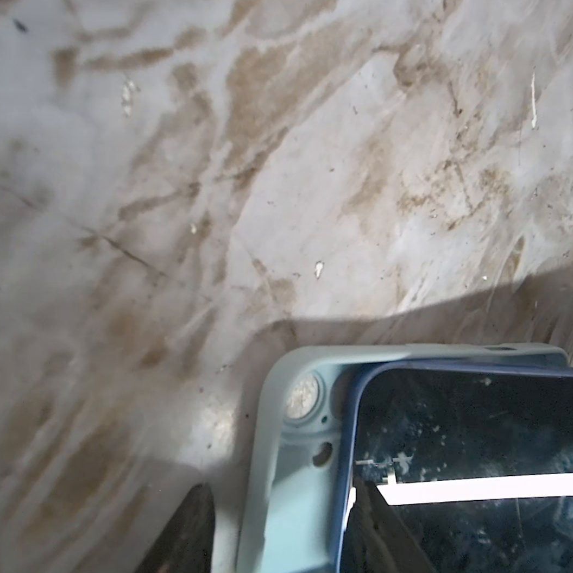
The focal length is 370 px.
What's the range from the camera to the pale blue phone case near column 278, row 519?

Somewhere near 4.0 inches.

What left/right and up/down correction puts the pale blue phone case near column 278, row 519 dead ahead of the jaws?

You'd go 0.0 inches to the left and 0.4 inches down.

